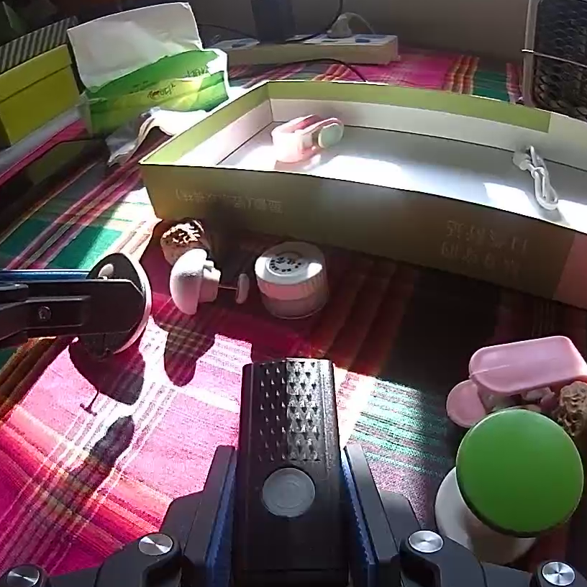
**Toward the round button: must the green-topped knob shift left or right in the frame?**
left

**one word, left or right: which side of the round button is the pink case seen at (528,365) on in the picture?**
right

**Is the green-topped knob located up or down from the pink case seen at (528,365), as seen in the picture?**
down

